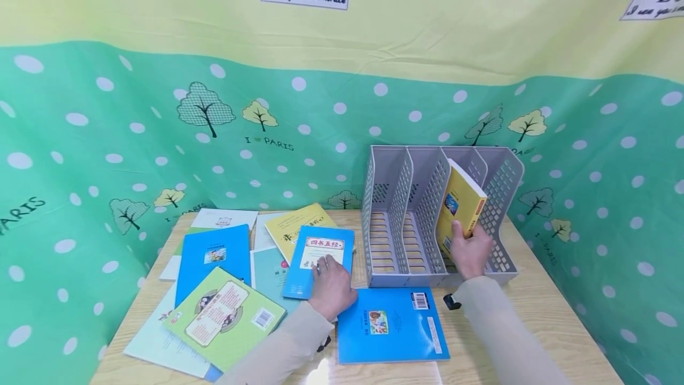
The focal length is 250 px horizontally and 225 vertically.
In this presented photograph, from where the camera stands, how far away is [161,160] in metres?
0.613

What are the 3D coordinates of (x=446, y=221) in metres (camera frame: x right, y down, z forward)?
(0.235, 0.073, 0.583)

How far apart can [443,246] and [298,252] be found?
1.169 feet

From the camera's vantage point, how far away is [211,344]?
18.69 inches

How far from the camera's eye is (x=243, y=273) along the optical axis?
585mm

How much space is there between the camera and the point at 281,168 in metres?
0.652

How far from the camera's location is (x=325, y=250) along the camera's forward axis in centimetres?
62.6

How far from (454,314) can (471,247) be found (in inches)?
8.05

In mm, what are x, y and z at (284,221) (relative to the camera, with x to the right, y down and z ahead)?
(-173, 90, 697)

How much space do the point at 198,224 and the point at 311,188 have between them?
13.12 inches

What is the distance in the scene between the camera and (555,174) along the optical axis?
0.688 metres

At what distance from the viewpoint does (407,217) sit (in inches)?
29.27

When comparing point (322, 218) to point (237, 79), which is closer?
point (237, 79)

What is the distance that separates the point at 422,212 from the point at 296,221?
35.3cm

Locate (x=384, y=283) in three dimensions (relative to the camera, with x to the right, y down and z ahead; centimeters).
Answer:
(8.9, 23.0, 56.9)

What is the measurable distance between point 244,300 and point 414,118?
55.4 centimetres

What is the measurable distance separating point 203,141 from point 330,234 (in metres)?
0.390

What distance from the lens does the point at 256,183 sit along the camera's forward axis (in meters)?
0.674

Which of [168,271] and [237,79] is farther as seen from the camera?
[168,271]

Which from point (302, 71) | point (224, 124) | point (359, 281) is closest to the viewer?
point (302, 71)

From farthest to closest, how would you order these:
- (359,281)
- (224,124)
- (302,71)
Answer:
(359,281)
(224,124)
(302,71)

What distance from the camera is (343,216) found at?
75.0cm

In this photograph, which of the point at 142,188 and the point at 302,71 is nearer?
the point at 302,71
